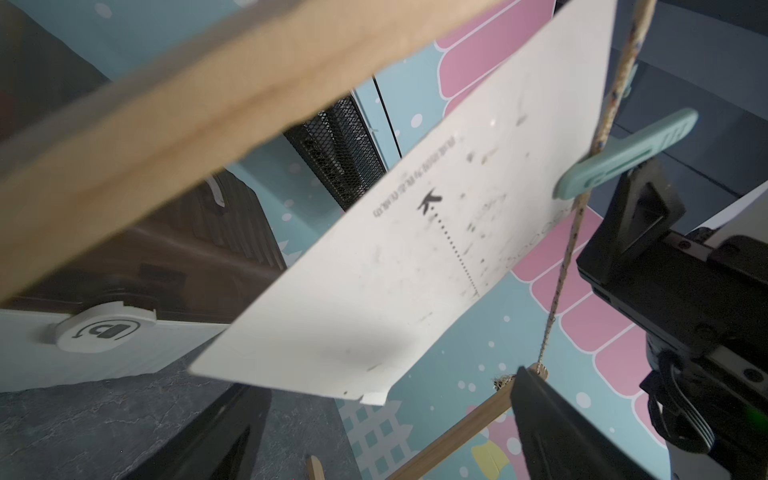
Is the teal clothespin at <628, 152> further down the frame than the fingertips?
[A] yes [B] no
B

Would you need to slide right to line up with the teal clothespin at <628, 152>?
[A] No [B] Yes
B

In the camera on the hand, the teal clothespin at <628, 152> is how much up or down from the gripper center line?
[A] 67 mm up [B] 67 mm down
A

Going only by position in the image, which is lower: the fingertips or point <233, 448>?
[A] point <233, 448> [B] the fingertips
A

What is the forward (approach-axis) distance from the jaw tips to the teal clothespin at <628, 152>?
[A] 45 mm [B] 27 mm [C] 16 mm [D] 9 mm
A

